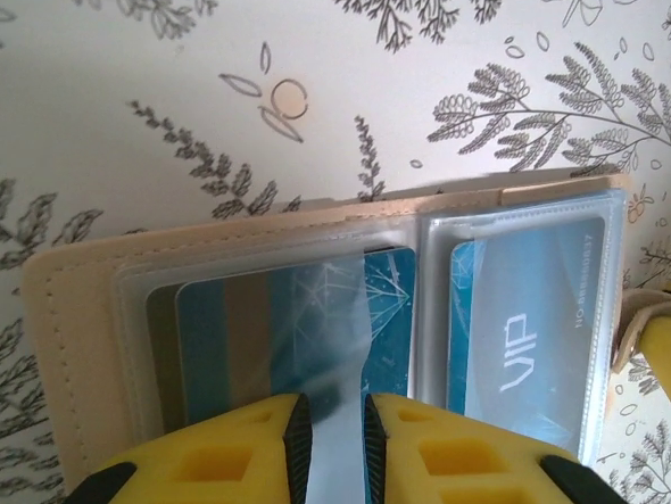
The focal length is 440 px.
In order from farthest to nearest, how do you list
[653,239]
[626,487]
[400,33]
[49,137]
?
1. [626,487]
2. [653,239]
3. [400,33]
4. [49,137]

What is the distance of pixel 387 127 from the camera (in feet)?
0.316

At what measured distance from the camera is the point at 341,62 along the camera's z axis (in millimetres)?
88

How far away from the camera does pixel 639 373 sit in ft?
0.577

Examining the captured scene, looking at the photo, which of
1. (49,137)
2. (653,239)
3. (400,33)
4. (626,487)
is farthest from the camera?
(626,487)

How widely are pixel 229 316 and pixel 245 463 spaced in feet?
0.085

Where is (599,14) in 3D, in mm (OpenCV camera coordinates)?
(72, -65, 121)

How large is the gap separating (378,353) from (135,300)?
52mm

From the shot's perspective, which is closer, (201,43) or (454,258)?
(201,43)

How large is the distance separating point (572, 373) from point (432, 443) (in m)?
0.081

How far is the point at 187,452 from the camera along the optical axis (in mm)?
66

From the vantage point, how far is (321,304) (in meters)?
0.091

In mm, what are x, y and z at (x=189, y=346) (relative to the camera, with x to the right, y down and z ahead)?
(-27, 17, 80)

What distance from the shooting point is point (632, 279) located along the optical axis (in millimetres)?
158

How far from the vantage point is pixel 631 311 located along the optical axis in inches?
6.07

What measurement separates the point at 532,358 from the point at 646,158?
8.3cm

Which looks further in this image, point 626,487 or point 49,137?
point 626,487

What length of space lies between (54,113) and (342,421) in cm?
8.2

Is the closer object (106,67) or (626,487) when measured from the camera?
(106,67)

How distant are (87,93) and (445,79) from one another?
0.073 meters

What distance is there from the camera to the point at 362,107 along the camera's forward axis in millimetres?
92

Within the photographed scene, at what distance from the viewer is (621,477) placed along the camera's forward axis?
18.8cm

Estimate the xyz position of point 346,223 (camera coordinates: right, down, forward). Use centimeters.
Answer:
(0.2, -0.6, 9.3)
